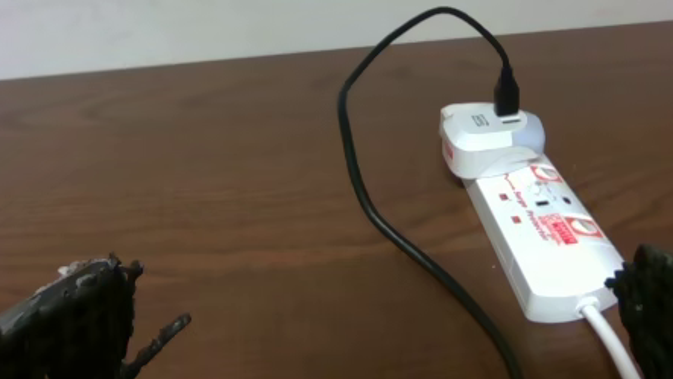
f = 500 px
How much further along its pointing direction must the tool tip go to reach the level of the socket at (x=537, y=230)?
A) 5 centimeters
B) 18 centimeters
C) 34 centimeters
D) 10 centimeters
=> B) 18 centimeters
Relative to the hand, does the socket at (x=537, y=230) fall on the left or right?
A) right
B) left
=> A) right
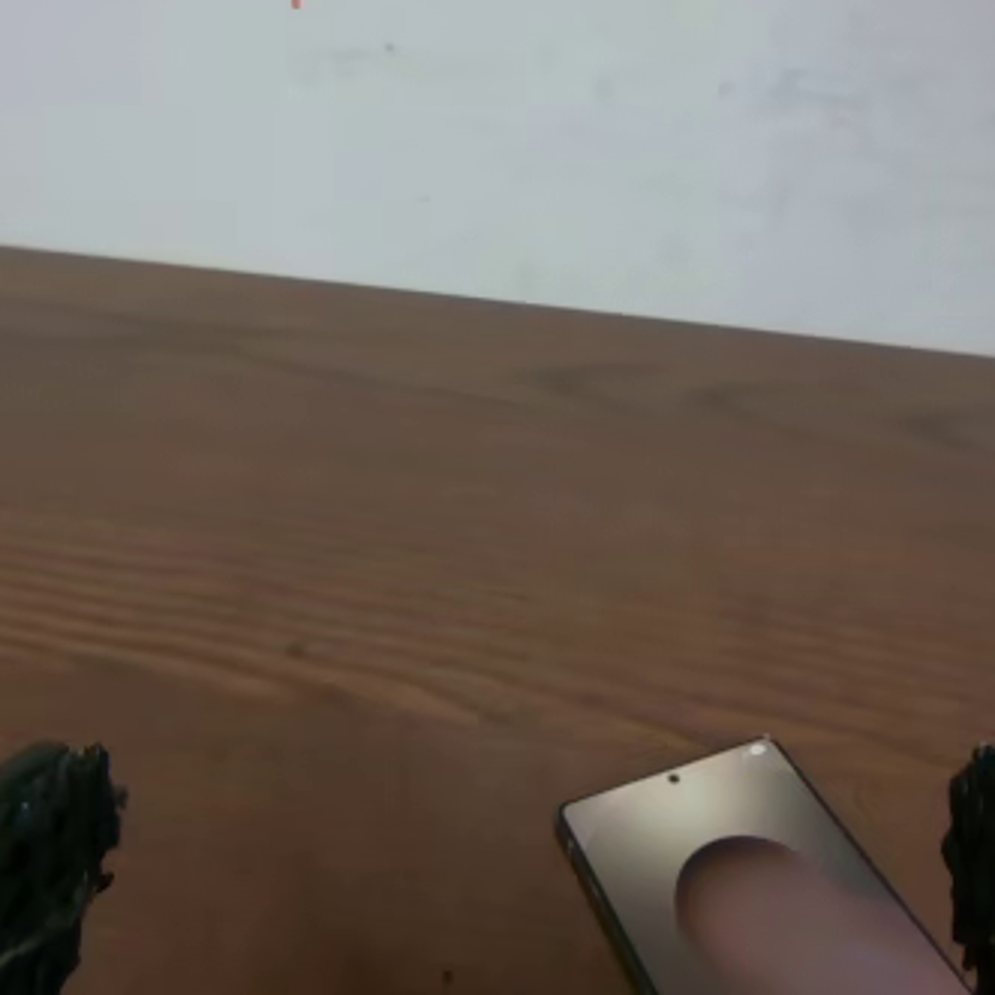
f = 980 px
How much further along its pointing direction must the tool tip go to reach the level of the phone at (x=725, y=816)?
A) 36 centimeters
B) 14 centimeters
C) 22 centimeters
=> B) 14 centimeters
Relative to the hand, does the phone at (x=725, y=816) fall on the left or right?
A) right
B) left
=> A) right
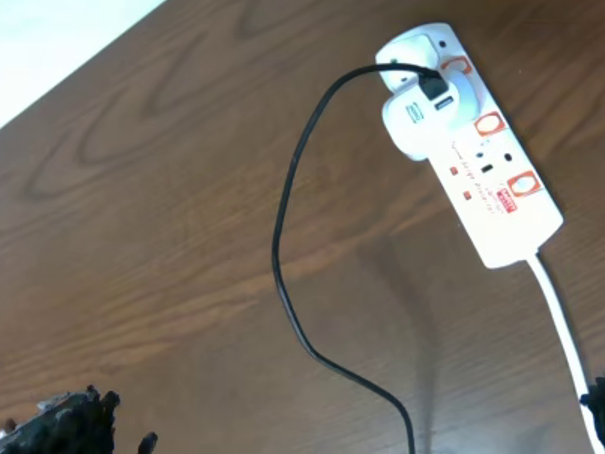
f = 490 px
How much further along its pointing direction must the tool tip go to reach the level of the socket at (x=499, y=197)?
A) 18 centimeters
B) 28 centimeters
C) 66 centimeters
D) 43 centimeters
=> B) 28 centimeters
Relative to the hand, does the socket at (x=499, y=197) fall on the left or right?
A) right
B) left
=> A) right
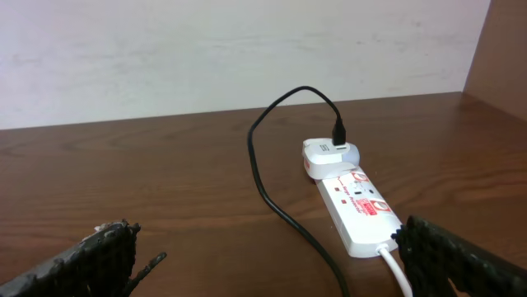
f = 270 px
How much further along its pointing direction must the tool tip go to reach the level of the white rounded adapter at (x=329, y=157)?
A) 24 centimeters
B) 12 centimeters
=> A) 24 centimeters
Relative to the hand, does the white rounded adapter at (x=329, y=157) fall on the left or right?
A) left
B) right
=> B) right
